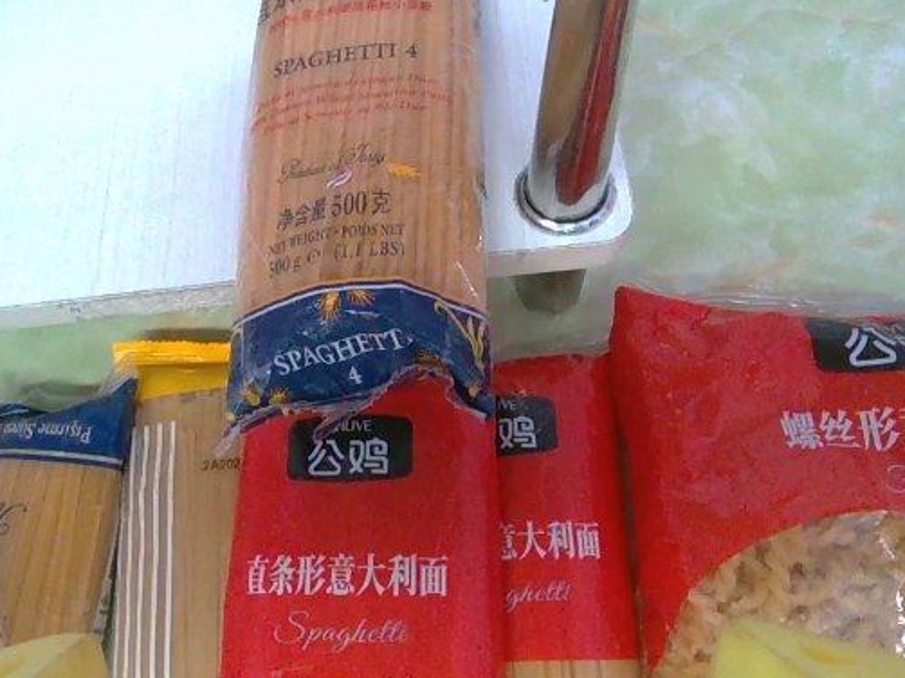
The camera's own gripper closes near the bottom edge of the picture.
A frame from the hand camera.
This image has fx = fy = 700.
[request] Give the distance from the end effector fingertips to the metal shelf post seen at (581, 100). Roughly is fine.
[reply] approx 6 in
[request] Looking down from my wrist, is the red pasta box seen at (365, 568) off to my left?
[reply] Yep
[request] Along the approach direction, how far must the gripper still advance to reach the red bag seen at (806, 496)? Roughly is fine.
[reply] Something like 4 in.
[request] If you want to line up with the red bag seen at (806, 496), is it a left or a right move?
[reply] Confirmed: right.
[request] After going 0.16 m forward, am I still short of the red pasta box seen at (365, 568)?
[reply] Nope
